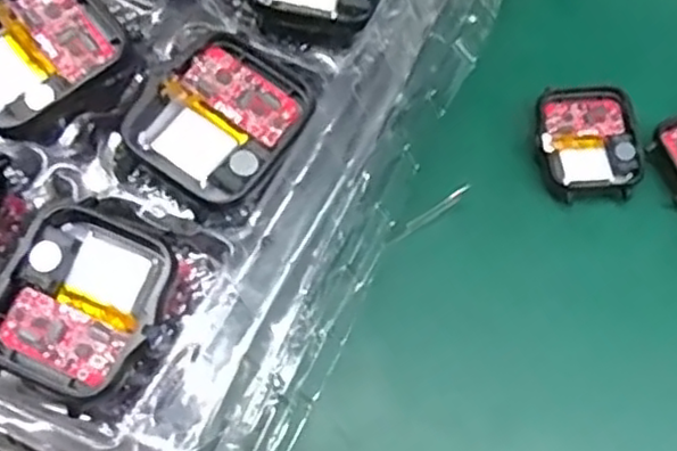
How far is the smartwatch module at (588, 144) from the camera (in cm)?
28.0
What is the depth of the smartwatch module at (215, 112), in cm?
18.8
